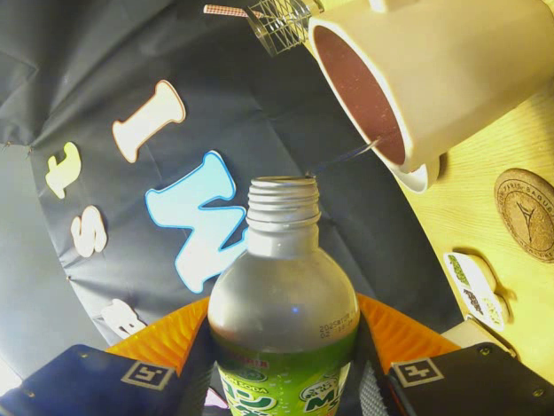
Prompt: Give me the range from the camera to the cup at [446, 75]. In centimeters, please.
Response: 6.8

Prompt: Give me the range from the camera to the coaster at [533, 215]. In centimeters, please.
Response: 14.5

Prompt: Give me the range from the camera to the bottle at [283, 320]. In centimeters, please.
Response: 9.6

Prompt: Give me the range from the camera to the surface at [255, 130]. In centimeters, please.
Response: 65.7

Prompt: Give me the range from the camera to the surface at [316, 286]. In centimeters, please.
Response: 10.3

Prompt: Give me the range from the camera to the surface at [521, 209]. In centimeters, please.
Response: 15.7

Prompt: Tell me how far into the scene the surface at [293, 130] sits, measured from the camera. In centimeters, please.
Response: 63.3

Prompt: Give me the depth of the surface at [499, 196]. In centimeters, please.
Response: 18.2

